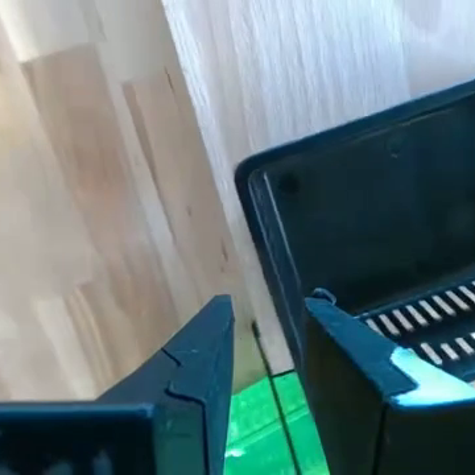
gap fingertips the black basket near (418,198)	13.0 cm.
